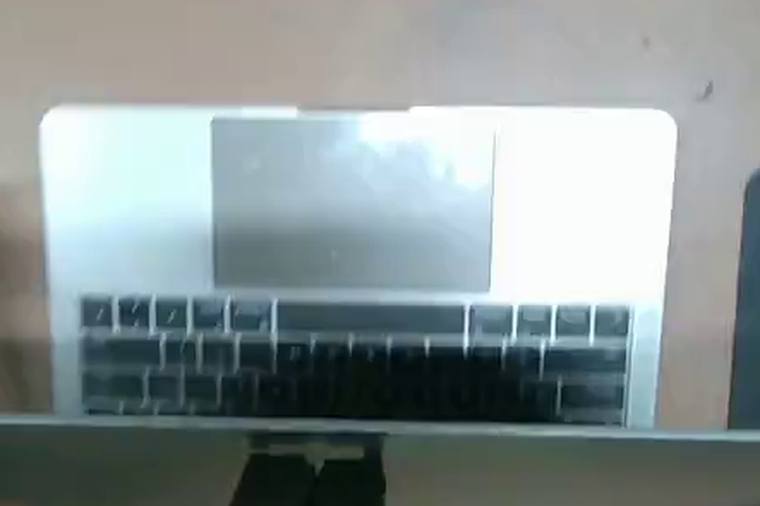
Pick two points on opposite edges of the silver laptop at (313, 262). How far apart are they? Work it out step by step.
True size ~ 30.4 cm
Edges: (48, 258), (664, 268)
Size in the image = sqrt((664 - 48)**2 + (268 - 258)**2) = 616 px
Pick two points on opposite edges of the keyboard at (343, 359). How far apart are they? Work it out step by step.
True size ~ 27.6 cm
Edges: (82, 354), (629, 365)
Size in the image = sqrt((629 - 82)**2 + (365 - 354)**2) = 547 px
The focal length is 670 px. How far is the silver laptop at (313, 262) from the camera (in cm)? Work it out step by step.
Depth = focal length * true size / size in the image = 670 * 30.4 / 616 = 33.1 cm
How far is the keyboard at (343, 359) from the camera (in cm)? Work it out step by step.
Depth = focal length * true size / size in the image = 670 * 27.6 / 547 = 33.8 cm
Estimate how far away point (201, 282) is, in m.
0.330
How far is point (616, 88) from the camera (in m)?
0.315
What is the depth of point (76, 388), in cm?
34.2
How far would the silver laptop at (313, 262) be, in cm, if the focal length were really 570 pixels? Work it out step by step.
Depth = focal length * true size / size in the image = 570 * 30.4 / 616 = 28.1 cm
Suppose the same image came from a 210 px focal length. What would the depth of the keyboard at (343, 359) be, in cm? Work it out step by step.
Depth = focal length * true size / size in the image = 210 * 27.6 / 547 = 10.6 cm
